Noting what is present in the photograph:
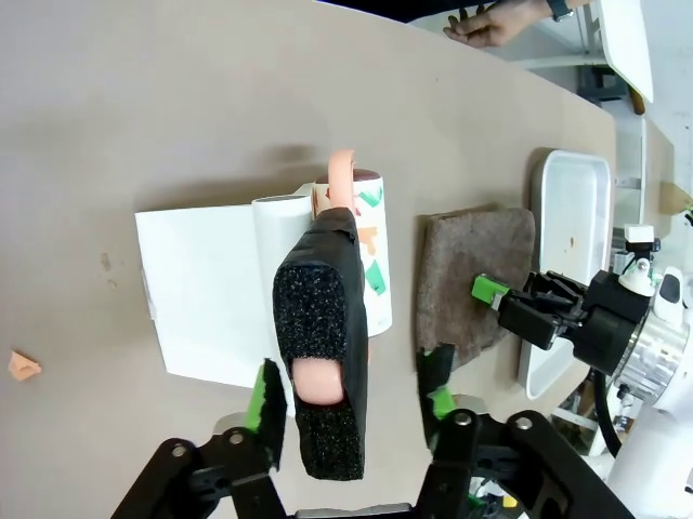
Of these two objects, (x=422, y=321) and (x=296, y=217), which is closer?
(x=296, y=217)

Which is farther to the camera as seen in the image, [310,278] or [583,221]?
[583,221]

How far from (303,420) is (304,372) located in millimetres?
19

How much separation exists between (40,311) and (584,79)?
13.681 feet

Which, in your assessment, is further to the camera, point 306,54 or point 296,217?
point 306,54

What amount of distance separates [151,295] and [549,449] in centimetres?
21.7

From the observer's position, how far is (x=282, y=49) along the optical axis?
0.23 metres

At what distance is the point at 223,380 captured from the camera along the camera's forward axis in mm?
215

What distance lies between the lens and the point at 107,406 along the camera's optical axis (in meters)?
0.21

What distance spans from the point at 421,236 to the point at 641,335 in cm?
21.4

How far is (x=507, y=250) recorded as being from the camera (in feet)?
1.30

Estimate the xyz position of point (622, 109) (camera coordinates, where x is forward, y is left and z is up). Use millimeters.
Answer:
(2998, -2674, 1694)

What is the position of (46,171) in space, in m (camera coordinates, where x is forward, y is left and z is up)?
(0.161, 0.169, 0.059)

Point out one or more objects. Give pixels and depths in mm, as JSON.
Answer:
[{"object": "roller handle", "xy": [318, 382], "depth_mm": 114}]

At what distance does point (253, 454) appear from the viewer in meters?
0.10

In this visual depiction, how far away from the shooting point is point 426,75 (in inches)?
12.37

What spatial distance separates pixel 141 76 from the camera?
0.595 ft

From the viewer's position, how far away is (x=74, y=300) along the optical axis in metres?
0.18
